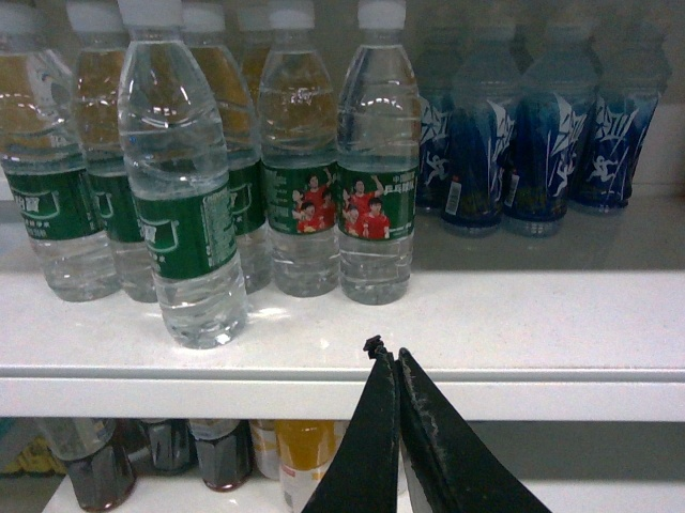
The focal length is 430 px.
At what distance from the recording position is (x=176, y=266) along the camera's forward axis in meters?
0.28

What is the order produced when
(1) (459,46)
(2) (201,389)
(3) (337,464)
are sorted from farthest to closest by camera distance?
(1) (459,46) → (2) (201,389) → (3) (337,464)

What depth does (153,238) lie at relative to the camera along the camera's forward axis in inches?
10.57

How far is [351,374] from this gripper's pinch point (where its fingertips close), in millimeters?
207

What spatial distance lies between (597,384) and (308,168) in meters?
0.26

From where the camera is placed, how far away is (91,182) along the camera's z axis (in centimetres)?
32.3

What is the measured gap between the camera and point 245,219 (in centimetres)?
34.9

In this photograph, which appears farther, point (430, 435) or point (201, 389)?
point (201, 389)

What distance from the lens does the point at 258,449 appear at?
1.676 ft

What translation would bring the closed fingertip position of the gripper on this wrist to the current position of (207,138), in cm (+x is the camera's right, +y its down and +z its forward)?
(-9.6, -10.1, 15.7)

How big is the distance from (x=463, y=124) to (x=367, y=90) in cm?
17.7

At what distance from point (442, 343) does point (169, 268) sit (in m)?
0.20

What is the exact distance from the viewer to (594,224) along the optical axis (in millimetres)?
510

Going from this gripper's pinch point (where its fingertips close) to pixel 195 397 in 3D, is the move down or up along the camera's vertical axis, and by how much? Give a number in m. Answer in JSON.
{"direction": "down", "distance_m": 0.070}

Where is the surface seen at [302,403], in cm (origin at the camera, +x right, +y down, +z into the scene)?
(-3.4, 9.7, 30.0)

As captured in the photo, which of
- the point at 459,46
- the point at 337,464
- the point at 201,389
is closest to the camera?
the point at 337,464

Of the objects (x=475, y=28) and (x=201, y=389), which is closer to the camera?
(x=201, y=389)

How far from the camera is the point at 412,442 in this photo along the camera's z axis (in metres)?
0.08

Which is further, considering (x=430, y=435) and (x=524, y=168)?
(x=524, y=168)

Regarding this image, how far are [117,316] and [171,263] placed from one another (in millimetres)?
123

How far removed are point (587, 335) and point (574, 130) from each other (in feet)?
0.72

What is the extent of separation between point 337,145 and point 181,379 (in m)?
0.20

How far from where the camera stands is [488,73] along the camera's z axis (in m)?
0.41

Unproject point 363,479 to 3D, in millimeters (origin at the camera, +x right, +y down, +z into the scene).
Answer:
(2, 32, 63)

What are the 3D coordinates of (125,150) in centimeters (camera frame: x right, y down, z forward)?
(-13.3, -6.9, 25.0)

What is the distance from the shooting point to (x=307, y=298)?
0.38 metres

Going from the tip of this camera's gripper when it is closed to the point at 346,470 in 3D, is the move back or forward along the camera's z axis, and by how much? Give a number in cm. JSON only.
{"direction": "back", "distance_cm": 3.6}
